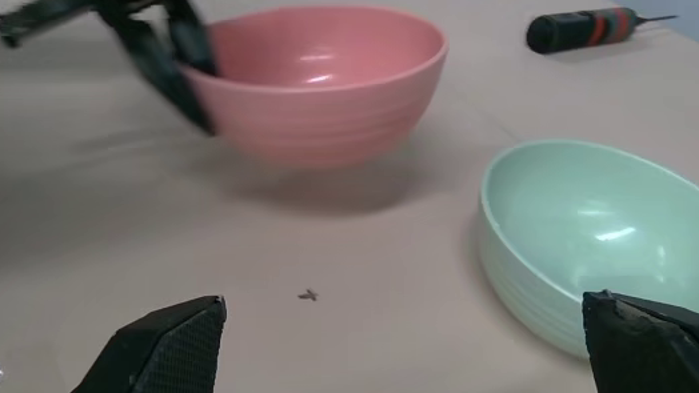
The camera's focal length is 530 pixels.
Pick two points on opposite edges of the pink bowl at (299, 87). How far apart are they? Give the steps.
True span ≈ 11.9 cm
Edge pixels: (194, 87), (436, 87)
Apparent span = 436 − 194 = 242 px
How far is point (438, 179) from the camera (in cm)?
33.1
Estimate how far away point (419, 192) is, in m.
0.320
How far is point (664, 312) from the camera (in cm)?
8.0
